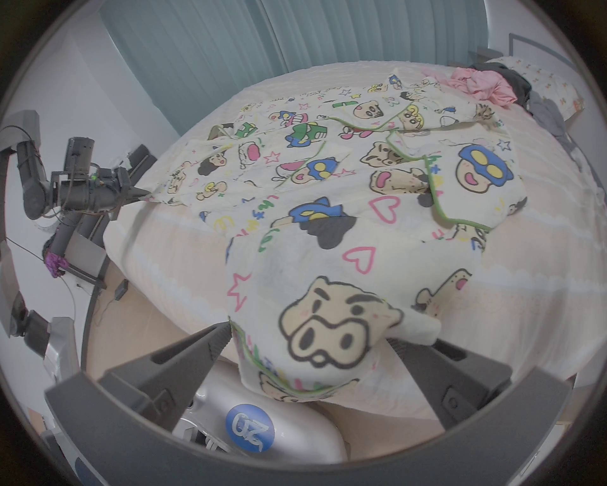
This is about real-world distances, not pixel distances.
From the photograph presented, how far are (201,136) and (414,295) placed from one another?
0.65m

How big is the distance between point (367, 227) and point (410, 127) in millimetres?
176

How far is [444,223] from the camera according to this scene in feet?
0.32

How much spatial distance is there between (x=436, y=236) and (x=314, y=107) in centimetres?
30.7

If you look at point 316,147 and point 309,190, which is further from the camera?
point 316,147

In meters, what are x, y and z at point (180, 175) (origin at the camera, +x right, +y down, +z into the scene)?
(-0.232, -0.128, 0.252)

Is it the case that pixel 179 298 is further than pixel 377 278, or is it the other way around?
pixel 179 298

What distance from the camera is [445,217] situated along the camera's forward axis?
0.09 m

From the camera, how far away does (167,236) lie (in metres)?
0.19

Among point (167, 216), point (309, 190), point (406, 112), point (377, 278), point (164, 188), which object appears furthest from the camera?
point (164, 188)

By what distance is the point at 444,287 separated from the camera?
83 millimetres

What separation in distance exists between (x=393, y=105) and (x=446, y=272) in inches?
10.94

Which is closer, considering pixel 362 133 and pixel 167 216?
pixel 362 133

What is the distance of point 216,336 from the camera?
0.07 meters

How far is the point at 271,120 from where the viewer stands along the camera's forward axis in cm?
28.6

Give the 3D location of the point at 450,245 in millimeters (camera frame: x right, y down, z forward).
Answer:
(105, 1, 92)

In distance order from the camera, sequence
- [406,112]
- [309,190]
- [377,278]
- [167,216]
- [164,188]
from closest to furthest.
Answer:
[377,278] → [309,190] → [406,112] → [167,216] → [164,188]

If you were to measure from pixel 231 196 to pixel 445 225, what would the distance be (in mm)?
209

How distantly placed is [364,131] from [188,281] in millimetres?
272

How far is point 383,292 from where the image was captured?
0.10m

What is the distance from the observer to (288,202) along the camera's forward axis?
138 millimetres

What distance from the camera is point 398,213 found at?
0.11 m

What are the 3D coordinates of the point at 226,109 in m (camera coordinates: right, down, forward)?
(-0.342, -0.599, 0.568)
